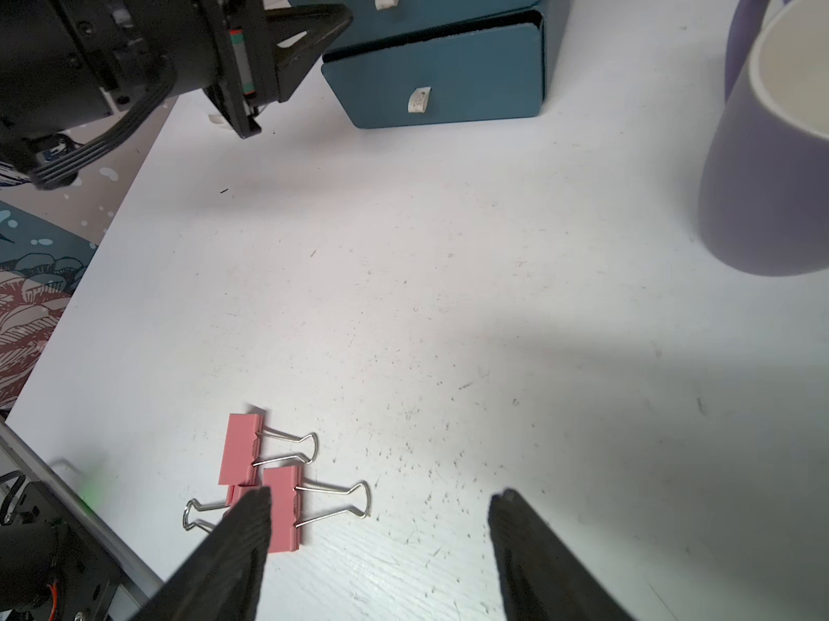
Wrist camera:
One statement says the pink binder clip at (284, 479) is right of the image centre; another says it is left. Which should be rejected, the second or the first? The first.
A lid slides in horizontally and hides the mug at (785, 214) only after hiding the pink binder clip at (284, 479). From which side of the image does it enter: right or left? Left.
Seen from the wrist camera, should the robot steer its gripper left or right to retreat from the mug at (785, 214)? Left.
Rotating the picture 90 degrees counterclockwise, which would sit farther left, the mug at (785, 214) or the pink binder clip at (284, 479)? The mug.
